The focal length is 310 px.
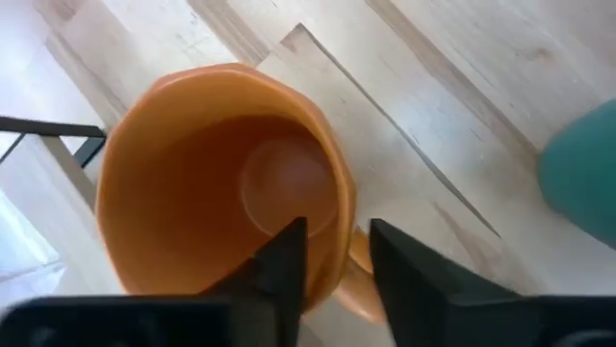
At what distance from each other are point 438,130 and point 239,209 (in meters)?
0.120

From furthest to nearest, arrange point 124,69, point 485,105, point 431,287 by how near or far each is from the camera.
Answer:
point 124,69
point 485,105
point 431,287

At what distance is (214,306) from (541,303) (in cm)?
3.8

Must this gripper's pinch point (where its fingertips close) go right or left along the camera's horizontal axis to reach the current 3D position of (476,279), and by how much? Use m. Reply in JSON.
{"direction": "right", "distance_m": 0.024}

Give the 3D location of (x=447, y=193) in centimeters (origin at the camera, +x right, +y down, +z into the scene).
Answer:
(7.5, 0.9, 17.2)

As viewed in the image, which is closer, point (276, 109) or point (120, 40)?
point (276, 109)

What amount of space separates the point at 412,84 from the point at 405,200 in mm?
65

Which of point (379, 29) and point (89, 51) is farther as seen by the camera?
point (89, 51)

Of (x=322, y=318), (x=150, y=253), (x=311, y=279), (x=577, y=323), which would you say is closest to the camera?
(x=577, y=323)

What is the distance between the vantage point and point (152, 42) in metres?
0.209

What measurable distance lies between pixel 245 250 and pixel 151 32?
0.162 meters

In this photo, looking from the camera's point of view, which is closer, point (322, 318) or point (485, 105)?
point (485, 105)

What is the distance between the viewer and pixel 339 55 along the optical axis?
18.2 centimetres

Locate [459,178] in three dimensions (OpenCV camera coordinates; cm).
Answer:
(8.2, 0.1, 17.0)

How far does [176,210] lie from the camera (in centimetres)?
13.6

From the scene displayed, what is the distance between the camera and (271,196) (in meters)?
0.181

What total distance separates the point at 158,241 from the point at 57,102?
0.183 metres

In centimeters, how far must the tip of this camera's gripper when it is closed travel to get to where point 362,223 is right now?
7.6

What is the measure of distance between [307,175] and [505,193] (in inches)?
4.21

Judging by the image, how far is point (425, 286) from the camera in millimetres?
65

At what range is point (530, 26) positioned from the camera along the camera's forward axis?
16.0 centimetres

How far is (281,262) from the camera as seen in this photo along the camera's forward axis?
0.072 metres

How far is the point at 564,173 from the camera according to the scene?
132 millimetres

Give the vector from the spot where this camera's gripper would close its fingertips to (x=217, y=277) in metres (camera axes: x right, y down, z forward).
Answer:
(-0.049, 0.023, 0.020)

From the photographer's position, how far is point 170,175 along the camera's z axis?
0.132 metres

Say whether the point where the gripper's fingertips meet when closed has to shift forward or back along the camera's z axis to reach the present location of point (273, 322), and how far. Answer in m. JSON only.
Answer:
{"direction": "back", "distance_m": 0.055}

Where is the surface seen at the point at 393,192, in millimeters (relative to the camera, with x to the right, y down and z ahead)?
(47, 9, 178)
